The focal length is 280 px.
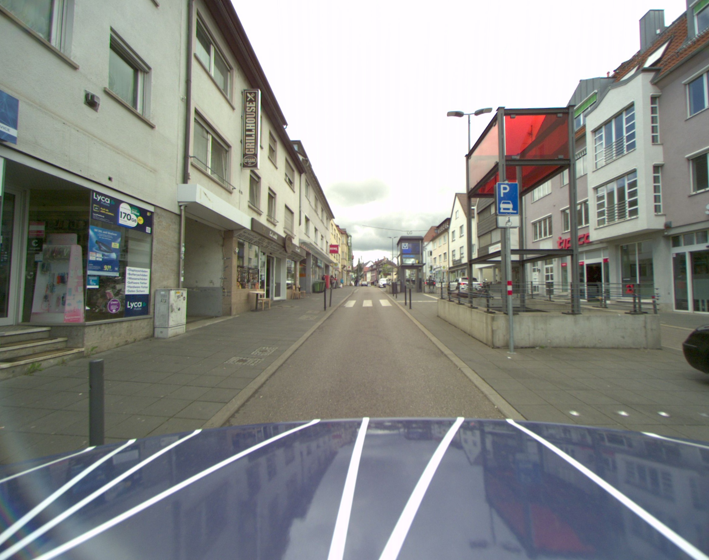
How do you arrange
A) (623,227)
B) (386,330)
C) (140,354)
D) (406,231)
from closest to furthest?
(140,354) < (386,330) < (623,227) < (406,231)

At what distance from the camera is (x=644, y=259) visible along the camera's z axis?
13459 millimetres

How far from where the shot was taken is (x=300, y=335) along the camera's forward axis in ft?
26.2

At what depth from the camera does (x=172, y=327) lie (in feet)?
21.3

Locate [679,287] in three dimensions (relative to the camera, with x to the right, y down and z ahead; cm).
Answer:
(1364, 30, 1111)

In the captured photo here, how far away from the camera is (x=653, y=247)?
11.7m

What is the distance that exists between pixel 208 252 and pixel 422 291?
17.2 metres

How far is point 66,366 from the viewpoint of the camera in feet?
15.1

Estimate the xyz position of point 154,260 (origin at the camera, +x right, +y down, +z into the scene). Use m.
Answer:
(-4.41, -0.44, 6.39)

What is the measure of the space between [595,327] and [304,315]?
928 cm

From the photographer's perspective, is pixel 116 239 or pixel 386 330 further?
pixel 386 330

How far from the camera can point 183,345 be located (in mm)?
6439

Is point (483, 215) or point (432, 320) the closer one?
point (432, 320)

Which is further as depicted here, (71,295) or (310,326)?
(310,326)

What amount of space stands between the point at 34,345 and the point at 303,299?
1361 cm

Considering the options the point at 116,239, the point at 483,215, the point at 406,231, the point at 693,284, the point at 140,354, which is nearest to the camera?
the point at 140,354

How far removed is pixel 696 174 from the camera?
11984 mm

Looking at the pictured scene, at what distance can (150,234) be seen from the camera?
20.5 ft

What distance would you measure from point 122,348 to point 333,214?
2927 centimetres

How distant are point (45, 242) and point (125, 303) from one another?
154cm

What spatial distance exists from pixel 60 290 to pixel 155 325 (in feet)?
5.34

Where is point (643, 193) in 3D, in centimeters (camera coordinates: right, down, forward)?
(1232, -367, 1134)

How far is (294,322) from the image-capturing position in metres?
9.97
